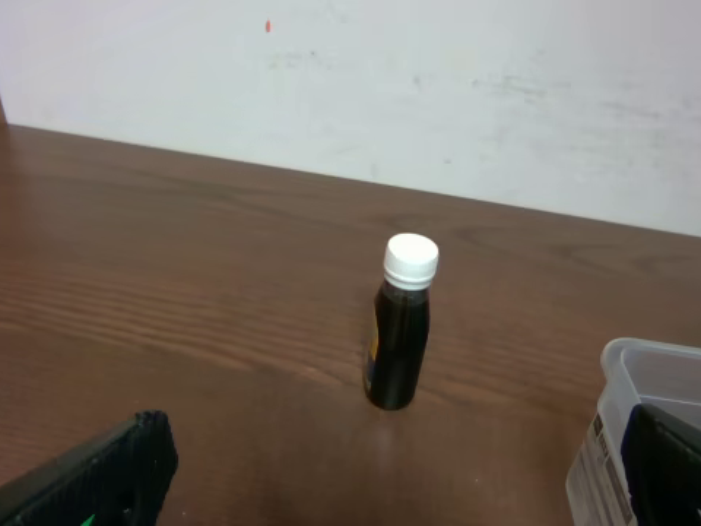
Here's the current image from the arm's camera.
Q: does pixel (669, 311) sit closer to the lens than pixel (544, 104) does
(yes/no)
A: yes
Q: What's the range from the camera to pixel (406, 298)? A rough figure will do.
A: 27 centimeters
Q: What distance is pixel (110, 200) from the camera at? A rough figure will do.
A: 52 centimeters
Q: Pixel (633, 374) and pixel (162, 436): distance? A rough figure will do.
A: 22 centimeters
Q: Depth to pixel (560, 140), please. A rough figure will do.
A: 55 centimeters
